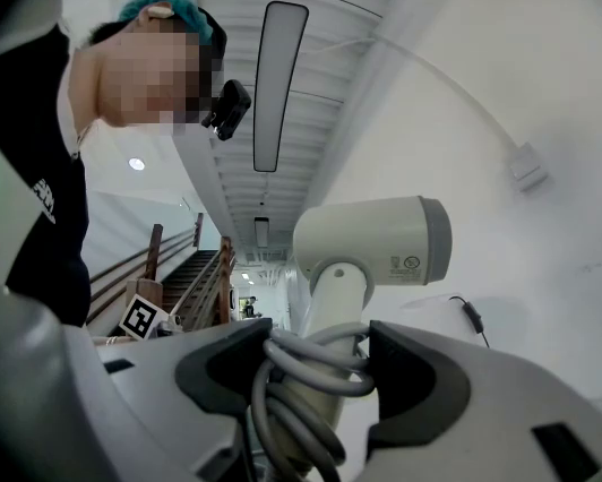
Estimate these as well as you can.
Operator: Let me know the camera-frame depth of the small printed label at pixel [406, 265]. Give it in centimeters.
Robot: about 11.6cm
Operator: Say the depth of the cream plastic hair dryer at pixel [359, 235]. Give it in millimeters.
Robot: about 121mm
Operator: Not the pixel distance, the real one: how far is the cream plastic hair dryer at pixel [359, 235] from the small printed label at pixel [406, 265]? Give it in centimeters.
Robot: about 4.5cm
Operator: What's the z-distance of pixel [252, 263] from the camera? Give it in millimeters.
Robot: about 5051mm
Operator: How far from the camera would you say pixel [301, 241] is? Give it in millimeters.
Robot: about 135mm
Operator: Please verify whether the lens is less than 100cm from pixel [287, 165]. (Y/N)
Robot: N
